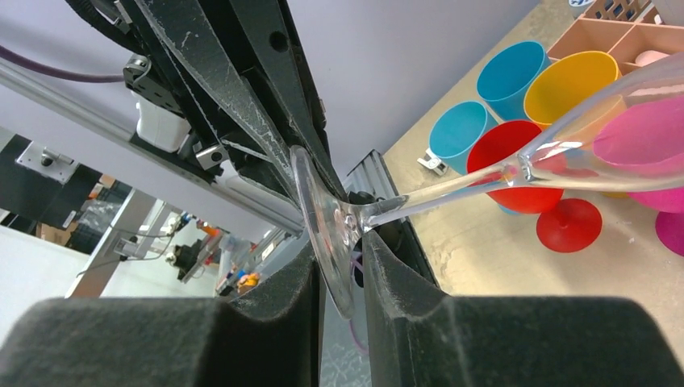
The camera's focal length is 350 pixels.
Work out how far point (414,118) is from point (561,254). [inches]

~19.0 inches

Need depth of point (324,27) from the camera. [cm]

About 66.9 centimetres from the camera.

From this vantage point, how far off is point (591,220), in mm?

It's roughly 417 millimetres from the lens.

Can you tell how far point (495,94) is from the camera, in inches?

That's 17.5 inches.

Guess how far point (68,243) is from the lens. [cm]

I'd estimate 258.1 centimetres.

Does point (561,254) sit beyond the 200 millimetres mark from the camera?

Yes.

